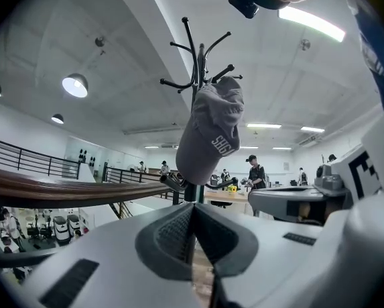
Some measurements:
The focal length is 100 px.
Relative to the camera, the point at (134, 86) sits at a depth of 262 centimeters.
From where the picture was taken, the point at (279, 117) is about 330 centimeters away.
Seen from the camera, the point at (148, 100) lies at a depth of 329 centimeters.
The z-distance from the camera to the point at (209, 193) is 176 centimeters.
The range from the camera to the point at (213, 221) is 7 centimeters.
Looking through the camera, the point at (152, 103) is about 344 centimeters away.
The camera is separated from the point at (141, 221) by 6 centimeters.
